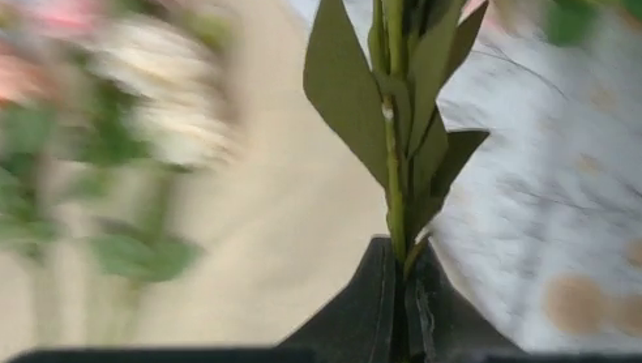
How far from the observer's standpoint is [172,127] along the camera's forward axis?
43.2 centimetres

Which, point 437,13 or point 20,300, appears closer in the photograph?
point 437,13

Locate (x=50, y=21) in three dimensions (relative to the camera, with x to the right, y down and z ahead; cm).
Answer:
(-21.9, -13.1, 49.8)

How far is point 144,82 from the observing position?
1.395ft

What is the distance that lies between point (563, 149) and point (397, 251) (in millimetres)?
272

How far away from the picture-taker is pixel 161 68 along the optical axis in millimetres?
425

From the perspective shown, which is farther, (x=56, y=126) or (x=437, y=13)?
(x=56, y=126)

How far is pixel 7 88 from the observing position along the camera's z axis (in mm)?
522

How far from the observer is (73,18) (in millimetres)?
485

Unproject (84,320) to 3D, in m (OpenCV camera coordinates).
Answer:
(-0.195, 0.117, 0.506)

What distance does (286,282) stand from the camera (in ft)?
1.41

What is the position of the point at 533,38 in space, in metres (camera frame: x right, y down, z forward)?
(0.145, -0.098, 0.368)

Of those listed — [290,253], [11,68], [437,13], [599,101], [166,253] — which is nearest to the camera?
[437,13]

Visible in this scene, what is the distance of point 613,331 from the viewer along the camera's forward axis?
33.0cm

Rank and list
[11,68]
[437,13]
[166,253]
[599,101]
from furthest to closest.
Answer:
[11,68]
[166,253]
[599,101]
[437,13]

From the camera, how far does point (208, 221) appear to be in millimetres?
464

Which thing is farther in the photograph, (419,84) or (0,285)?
(0,285)

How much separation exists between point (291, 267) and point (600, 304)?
21.9cm

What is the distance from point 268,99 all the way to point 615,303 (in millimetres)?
291

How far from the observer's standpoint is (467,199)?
14.88 inches

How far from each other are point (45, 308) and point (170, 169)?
0.17m

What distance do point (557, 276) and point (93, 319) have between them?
1.240ft

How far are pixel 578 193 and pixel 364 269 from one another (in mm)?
280
